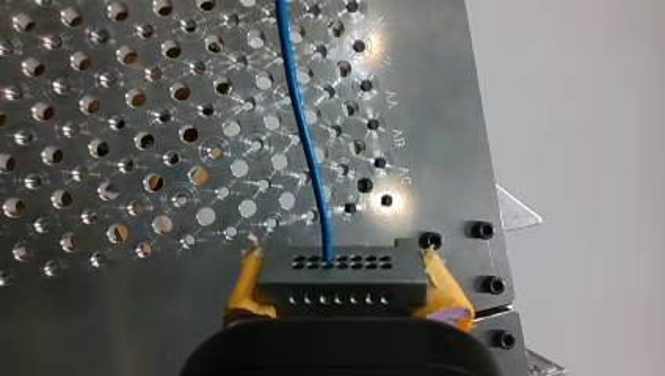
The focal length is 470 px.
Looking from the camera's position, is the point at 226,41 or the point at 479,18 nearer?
the point at 226,41

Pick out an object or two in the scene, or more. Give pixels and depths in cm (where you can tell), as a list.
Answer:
- smooth plastic-sheathed cable [303,133]
- matt black plastic connector [341,290]: 11.8 cm

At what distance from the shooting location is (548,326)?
295 millimetres

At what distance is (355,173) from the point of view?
240mm

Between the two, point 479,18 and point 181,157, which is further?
point 479,18

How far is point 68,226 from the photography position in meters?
0.215

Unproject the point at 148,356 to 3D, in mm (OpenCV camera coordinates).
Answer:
(-87, 73, 222)

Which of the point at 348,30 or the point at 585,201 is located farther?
the point at 585,201

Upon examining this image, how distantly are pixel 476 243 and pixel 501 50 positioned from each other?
11.5 centimetres

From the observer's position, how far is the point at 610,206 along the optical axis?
0.976 ft

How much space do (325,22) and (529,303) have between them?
8.00 inches

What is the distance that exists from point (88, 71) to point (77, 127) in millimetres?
26

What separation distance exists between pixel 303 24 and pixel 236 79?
0.043 meters

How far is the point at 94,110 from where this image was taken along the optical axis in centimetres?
21.9

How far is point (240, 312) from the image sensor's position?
0.389 feet

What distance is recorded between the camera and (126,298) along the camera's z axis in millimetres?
220

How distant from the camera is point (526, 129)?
0.282 metres

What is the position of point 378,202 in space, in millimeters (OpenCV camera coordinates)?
(23, 1, 243)
